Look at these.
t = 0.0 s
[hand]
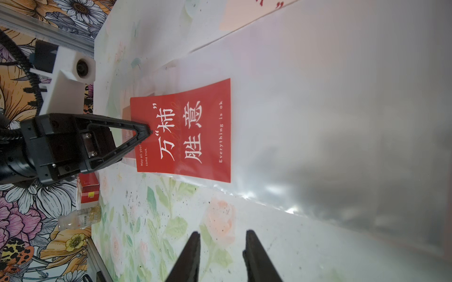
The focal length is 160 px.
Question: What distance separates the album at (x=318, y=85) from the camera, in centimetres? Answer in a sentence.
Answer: Looking through the camera, the album at (x=318, y=85) is about 11.3cm away.

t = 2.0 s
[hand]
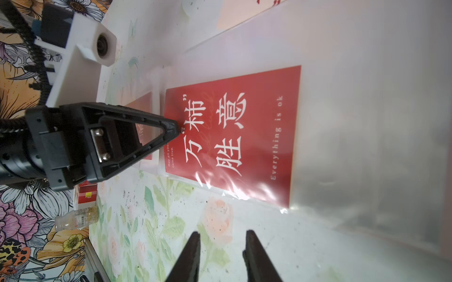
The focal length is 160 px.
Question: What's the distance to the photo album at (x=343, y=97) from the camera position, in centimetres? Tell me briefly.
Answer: The photo album at (x=343, y=97) sits 10.2cm from the camera.

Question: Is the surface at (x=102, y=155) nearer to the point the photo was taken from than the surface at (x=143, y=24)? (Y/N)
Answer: Y

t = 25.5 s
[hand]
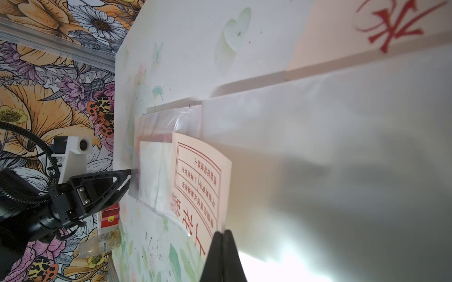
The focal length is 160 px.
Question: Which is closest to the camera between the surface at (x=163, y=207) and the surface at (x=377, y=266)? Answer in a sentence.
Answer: Looking at the surface at (x=163, y=207) and the surface at (x=377, y=266), the camera sits closer to the surface at (x=377, y=266).

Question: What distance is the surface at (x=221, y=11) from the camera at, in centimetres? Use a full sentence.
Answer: The distance between the camera and the surface at (x=221, y=11) comes out to 16.6cm.

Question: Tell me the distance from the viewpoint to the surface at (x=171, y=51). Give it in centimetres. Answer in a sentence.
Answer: In camera coordinates, the surface at (x=171, y=51) has a depth of 24.8cm.

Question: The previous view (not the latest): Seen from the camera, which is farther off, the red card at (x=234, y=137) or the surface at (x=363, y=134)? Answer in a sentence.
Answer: For the red card at (x=234, y=137) versus the surface at (x=363, y=134), the deeper object is the red card at (x=234, y=137).

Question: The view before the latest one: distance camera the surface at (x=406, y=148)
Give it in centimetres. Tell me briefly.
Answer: The surface at (x=406, y=148) lies at roughly 8.4cm from the camera.

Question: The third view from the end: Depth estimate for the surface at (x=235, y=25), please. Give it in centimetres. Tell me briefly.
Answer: The surface at (x=235, y=25) appears at a camera distance of 16.1cm.

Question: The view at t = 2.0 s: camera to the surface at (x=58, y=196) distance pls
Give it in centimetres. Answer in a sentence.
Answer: From where the picture was taken, the surface at (x=58, y=196) is about 58.6cm away.

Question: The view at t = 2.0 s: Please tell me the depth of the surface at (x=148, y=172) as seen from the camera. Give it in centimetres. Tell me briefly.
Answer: The depth of the surface at (x=148, y=172) is 28.4cm.

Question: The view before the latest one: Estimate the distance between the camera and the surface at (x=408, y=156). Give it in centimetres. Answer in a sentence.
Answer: Along the camera's viewing axis, the surface at (x=408, y=156) is 8.4cm out.

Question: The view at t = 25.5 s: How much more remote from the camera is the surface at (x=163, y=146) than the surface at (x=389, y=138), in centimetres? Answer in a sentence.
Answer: The difference in camera distance, the surface at (x=163, y=146) minus the surface at (x=389, y=138), is 17.5cm.

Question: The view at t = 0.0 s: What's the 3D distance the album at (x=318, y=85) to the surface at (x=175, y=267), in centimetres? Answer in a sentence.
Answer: A string stretched from the album at (x=318, y=85) to the surface at (x=175, y=267) would measure 13.3cm.

